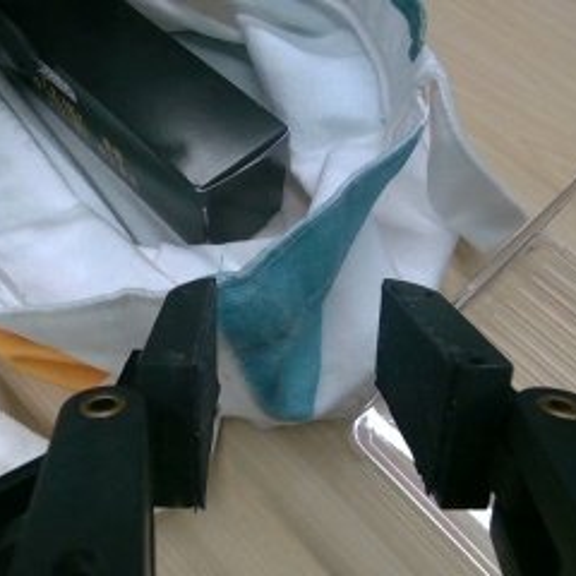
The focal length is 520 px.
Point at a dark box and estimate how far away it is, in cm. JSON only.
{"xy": [188, 140], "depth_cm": 20.2}
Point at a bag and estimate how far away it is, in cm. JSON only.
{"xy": [22, 260], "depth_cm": 20.4}
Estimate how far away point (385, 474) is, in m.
0.198
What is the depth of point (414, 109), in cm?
16.8
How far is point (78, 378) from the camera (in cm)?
18.0
